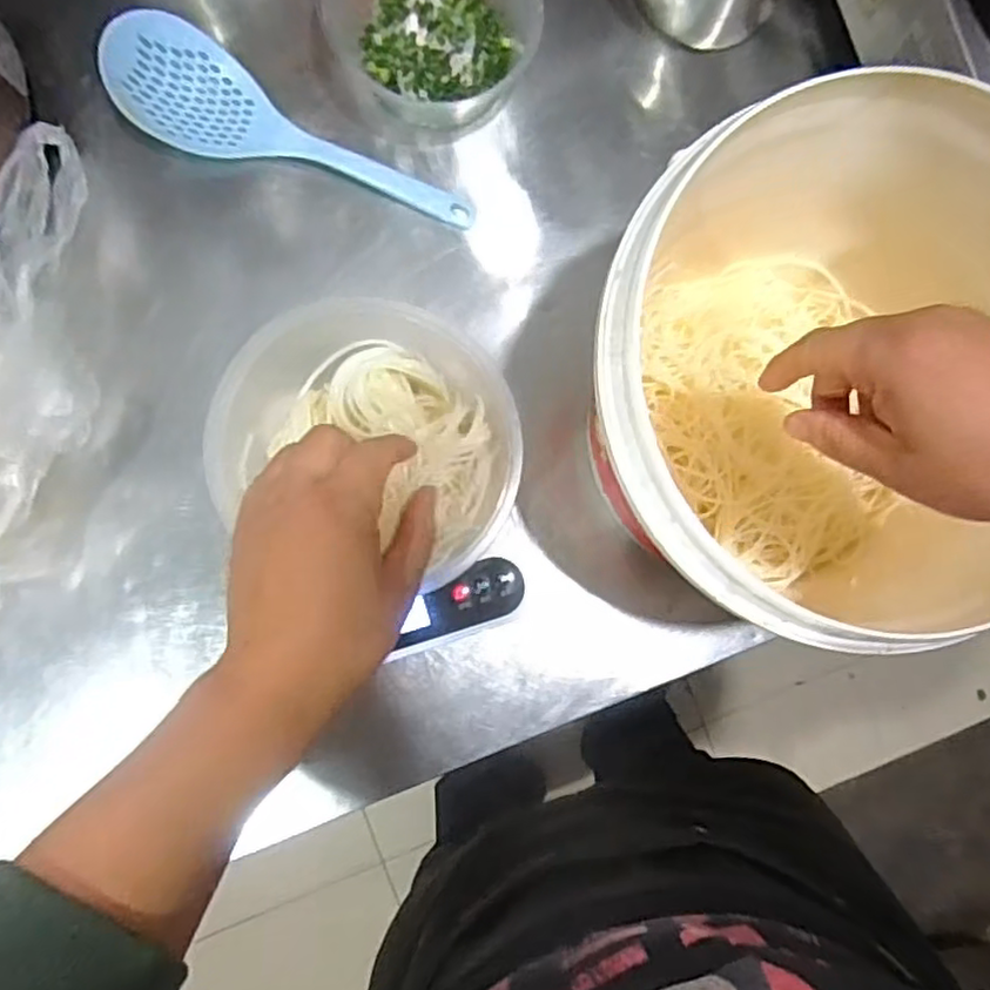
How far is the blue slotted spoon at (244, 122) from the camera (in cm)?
53.3
